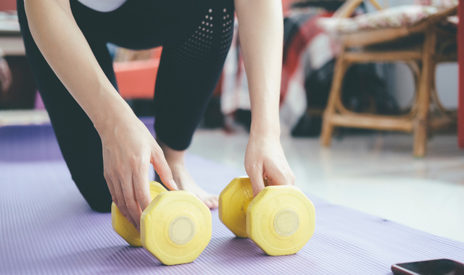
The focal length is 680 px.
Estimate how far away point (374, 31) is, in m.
2.237
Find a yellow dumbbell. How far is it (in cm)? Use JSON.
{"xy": [168, 226], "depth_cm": 93.2}
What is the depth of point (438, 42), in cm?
215.2
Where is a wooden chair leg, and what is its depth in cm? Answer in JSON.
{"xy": [425, 95], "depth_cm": 212.2}
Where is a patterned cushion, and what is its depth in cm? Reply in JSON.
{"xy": [380, 19], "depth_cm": 215.9}
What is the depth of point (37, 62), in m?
1.231
